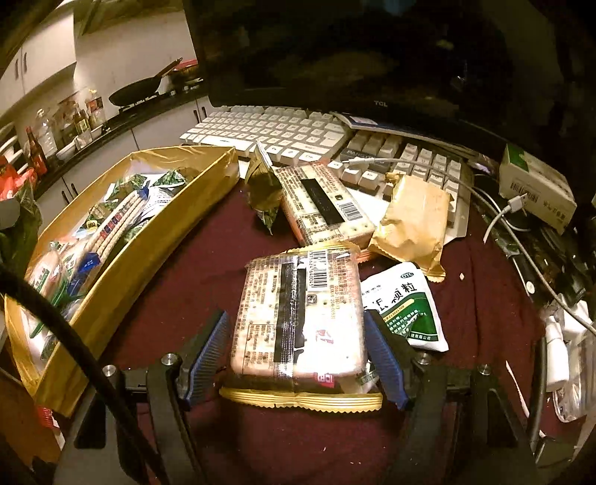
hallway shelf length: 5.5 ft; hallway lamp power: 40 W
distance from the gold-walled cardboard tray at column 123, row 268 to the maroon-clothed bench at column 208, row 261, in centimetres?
7.0 cm
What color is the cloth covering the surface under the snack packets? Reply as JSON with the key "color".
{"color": "maroon"}
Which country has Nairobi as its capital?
Kenya
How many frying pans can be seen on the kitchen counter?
There is one frying pan.
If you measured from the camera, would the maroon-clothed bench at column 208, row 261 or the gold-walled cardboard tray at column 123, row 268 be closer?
The gold-walled cardboard tray
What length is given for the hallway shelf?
5.5 ft
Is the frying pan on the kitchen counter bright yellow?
No, the frying pan is black.
